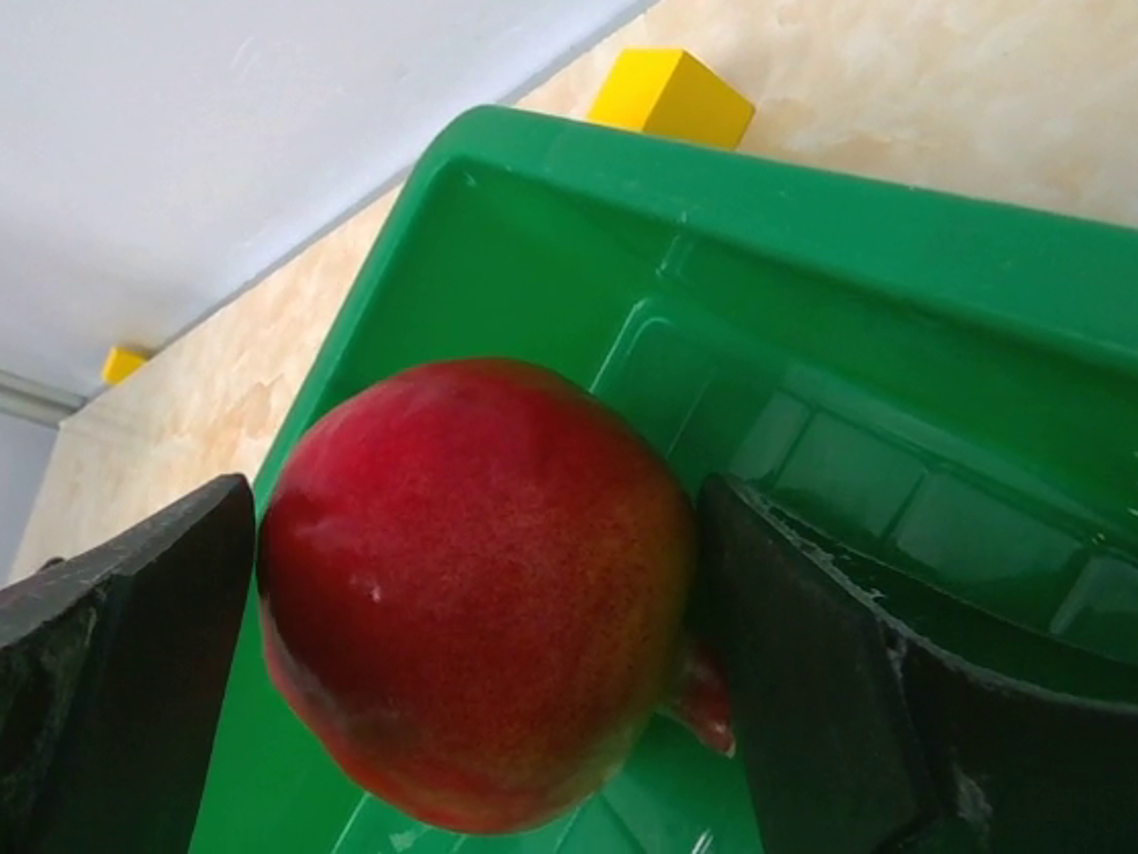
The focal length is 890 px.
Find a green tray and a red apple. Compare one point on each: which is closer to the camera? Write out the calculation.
Green tray: at (1057, 383), depth ≈ 8.5 cm
Red apple: at (479, 522), depth ≈ 11.8 cm
Compare the depths: 8.5 < 11.8
Answer: green tray
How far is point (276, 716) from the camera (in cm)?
20.2
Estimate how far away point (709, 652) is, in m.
0.136
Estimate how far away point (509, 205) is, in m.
0.177
